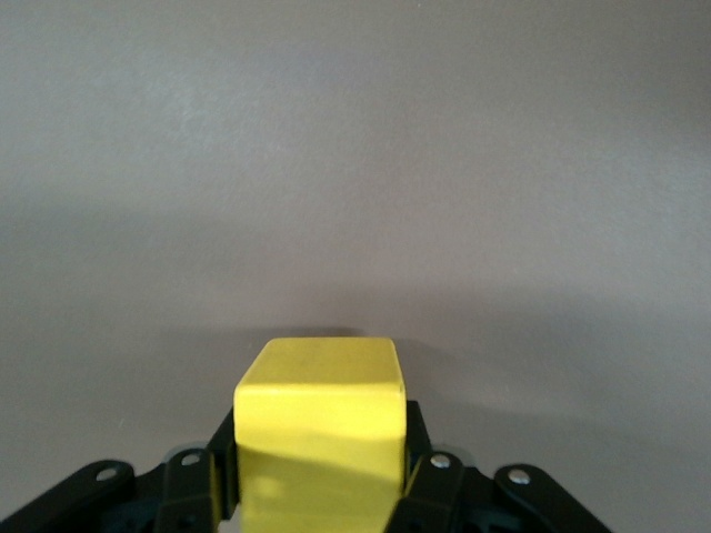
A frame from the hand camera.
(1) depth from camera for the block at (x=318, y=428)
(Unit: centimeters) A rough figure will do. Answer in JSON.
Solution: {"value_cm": 12}
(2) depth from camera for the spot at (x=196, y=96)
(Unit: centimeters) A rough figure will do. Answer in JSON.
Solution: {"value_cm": 18}
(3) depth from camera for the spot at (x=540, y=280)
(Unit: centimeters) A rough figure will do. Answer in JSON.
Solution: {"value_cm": 18}
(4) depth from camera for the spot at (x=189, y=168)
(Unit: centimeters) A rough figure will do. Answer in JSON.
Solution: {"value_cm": 18}
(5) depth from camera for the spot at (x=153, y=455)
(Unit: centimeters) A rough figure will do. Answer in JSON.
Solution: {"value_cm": 20}
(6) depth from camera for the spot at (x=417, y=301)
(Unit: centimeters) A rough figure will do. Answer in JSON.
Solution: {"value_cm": 18}
